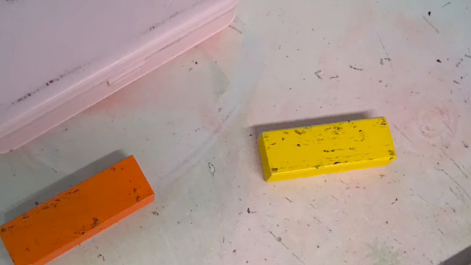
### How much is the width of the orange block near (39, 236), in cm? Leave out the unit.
3.0

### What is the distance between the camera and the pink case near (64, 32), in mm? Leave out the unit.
267

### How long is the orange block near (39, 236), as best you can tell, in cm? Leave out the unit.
8.6

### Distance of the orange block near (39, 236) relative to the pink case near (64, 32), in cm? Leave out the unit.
11.7

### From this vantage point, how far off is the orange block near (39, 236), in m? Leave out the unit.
0.251

